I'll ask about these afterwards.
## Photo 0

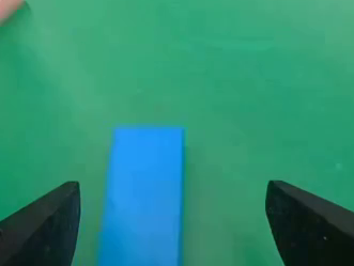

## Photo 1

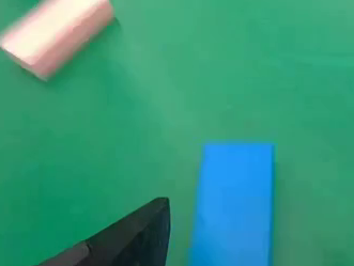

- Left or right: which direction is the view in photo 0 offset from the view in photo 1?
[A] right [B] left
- A
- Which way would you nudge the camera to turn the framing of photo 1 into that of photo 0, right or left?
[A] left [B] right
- B
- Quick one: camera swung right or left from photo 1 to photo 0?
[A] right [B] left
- A
